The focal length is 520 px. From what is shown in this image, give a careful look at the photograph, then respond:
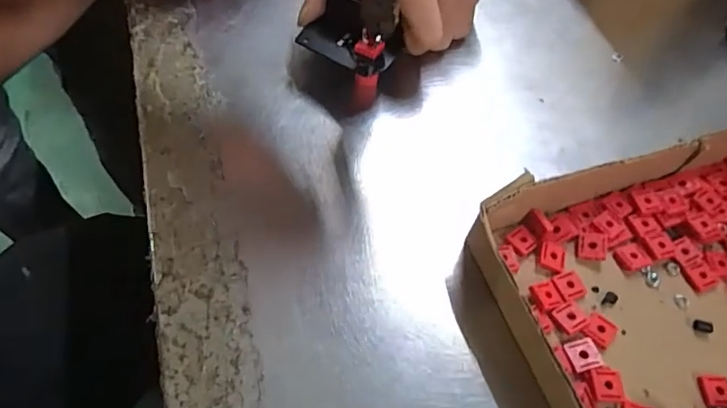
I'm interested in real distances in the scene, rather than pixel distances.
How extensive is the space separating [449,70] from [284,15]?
114 mm

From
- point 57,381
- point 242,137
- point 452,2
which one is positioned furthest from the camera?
point 57,381

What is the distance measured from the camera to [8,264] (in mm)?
479

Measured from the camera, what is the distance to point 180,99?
300 millimetres

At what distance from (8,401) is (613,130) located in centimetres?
51.1

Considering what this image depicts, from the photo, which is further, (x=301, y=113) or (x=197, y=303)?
(x=301, y=113)

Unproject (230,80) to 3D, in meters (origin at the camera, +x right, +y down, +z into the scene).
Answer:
(-0.079, -0.073, 0.312)

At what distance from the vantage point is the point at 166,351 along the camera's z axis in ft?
0.74

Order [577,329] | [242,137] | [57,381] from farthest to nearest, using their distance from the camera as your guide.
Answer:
1. [57,381]
2. [242,137]
3. [577,329]

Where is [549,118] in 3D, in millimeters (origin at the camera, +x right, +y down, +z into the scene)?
(115, -53, 323)

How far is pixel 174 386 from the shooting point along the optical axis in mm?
216

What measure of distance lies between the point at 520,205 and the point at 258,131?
0.15 m

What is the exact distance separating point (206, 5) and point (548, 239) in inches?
10.27

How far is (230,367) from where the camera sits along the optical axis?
0.730ft

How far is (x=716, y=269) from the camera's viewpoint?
0.26 metres

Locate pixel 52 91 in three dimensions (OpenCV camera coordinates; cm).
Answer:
(-77.4, -28.0, 131.2)

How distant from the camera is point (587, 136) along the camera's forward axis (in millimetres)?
325

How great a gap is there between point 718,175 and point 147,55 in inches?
13.18

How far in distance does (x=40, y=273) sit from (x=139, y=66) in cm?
28.6

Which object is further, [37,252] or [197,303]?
[37,252]

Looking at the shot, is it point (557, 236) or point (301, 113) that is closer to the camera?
point (557, 236)

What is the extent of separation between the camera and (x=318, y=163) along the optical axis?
0.951 ft

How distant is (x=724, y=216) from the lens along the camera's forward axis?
0.887 feet
